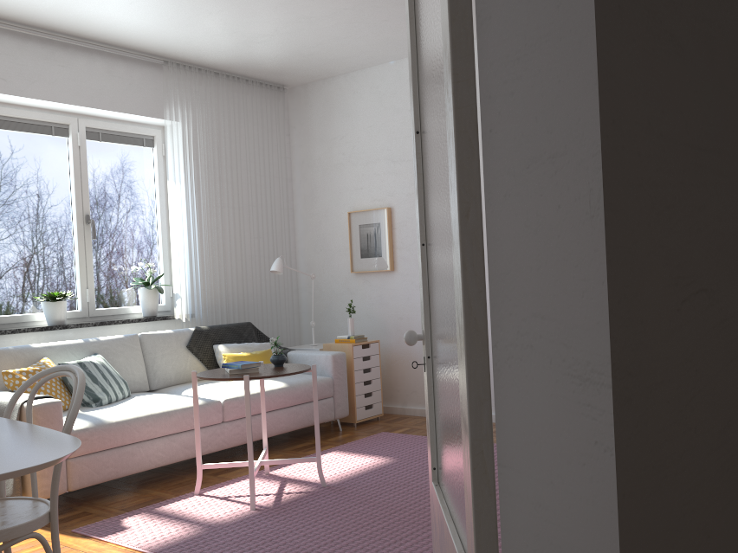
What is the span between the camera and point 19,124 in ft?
17.6

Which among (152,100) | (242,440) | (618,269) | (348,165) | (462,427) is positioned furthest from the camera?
(348,165)

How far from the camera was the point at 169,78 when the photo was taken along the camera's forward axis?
5.95 meters

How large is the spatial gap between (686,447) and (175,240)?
557 cm

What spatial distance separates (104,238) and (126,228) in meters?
0.21

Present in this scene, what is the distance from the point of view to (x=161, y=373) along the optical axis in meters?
5.39

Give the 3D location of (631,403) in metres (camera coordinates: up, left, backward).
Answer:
(-0.10, -0.20, -0.59)

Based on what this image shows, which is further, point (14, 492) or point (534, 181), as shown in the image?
point (14, 492)

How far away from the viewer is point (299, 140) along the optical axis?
22.9ft

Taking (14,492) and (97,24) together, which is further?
(97,24)

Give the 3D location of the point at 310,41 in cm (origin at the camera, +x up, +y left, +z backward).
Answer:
(173, 43, -569)

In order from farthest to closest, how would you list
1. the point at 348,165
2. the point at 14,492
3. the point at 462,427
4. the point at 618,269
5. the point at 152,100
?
1. the point at 348,165
2. the point at 152,100
3. the point at 14,492
4. the point at 462,427
5. the point at 618,269

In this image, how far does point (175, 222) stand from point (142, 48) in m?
1.29

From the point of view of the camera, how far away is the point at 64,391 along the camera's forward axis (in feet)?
15.0

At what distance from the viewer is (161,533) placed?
359 centimetres

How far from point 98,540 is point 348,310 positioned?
2.94 m

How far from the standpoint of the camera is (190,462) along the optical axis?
5047mm

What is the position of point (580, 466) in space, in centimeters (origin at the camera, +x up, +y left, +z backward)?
(-14, -16, -58)

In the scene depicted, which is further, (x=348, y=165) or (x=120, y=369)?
(x=348, y=165)

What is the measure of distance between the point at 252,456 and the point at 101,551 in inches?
32.1

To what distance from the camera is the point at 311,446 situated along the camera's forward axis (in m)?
5.31

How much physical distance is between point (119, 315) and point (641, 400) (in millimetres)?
5675

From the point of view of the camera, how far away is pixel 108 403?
4.66 meters
